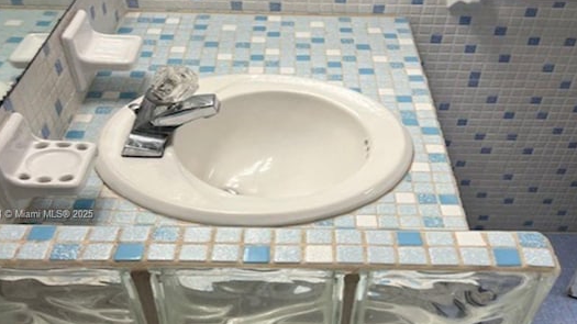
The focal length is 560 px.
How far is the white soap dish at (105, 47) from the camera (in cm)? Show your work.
Edges: (62, 32), (134, 66)
Actual size ≈ 14.9 cm
Apparent size = √((134 - 62)² + (66 - 32)²) = 80 px
Distance = focal length × actual size / apparent size = 560 × 14.9 / 80 = 104.3 cm
